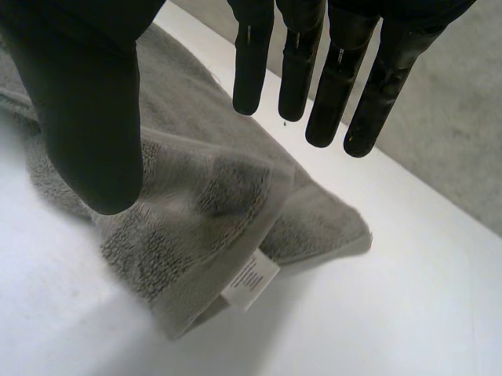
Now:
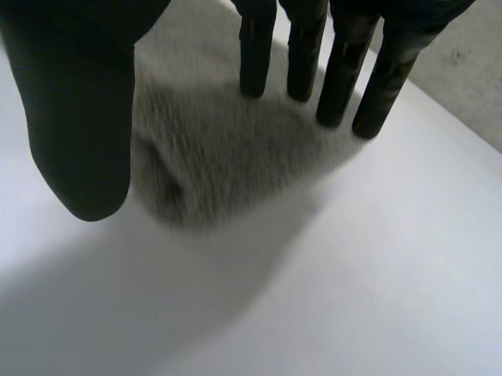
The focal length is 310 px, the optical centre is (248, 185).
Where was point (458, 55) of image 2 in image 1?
[356, 84]
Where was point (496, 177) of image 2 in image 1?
[395, 188]
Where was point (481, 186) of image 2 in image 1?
[379, 196]
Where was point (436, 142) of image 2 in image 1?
[338, 160]
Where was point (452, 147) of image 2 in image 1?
[355, 164]
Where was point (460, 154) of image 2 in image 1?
[362, 170]
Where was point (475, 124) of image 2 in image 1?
[380, 142]
